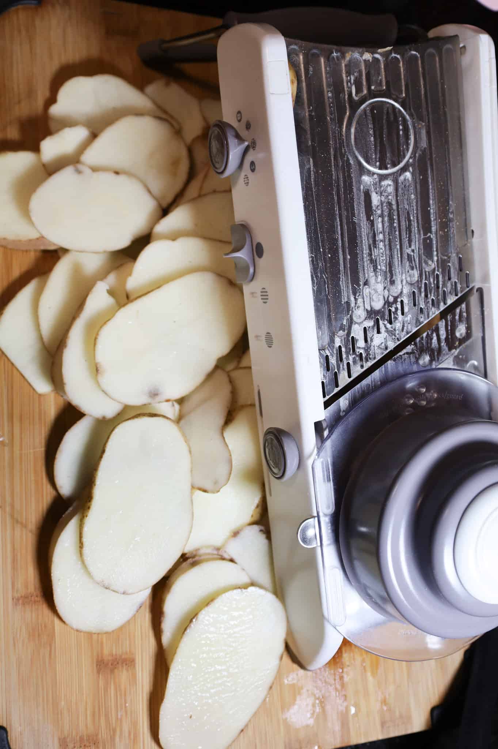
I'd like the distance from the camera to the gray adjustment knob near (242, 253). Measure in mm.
501 mm.
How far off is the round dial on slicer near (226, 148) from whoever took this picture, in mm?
491 mm.
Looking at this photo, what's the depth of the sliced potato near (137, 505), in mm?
528 mm.
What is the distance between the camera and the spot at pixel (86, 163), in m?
0.557 m.
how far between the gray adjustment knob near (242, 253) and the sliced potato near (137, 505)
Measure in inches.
6.0 in.
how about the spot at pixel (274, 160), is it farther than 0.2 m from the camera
Yep.
